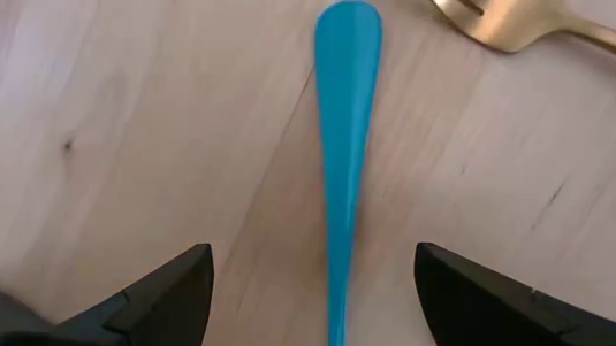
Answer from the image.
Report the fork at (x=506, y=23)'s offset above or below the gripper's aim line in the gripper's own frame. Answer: It's 2.6 inches up.
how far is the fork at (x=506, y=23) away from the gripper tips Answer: The gap is 3.5 inches.
